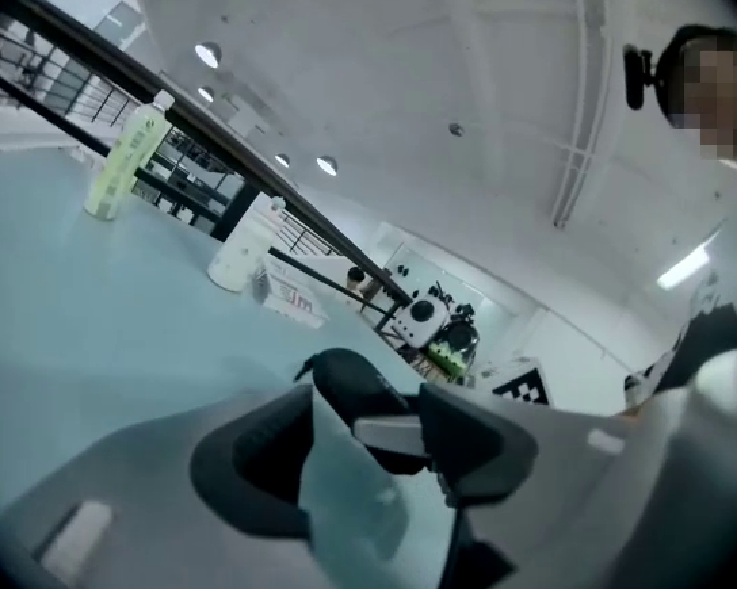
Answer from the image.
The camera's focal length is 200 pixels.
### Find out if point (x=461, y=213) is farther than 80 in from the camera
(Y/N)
Y

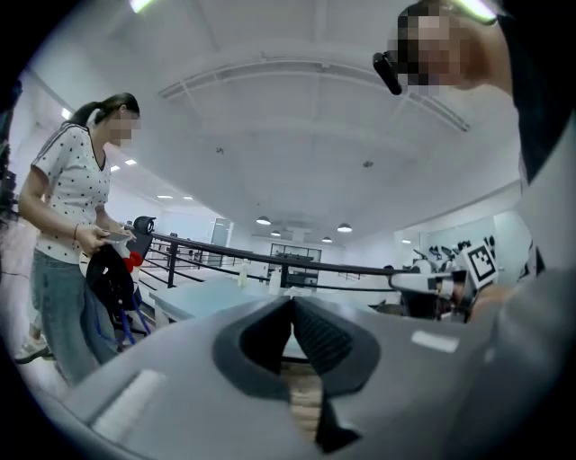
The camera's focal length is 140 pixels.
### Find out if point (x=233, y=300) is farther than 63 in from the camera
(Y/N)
N

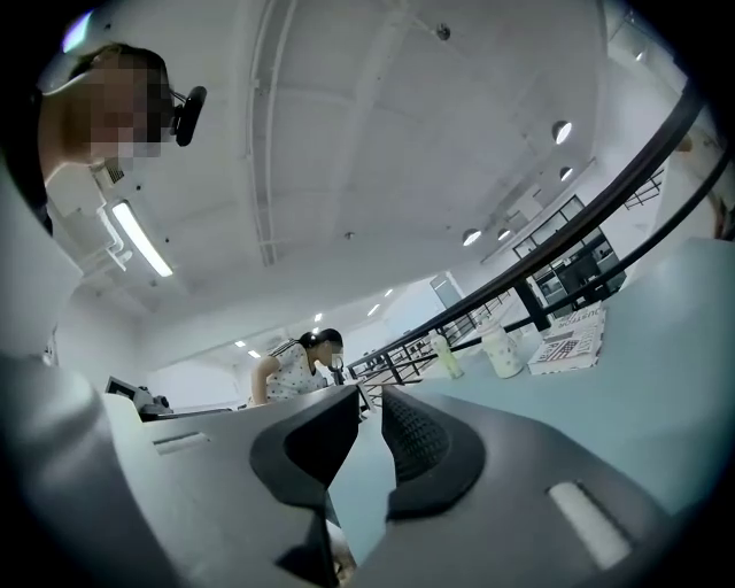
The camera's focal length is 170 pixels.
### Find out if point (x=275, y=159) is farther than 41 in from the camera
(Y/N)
Y

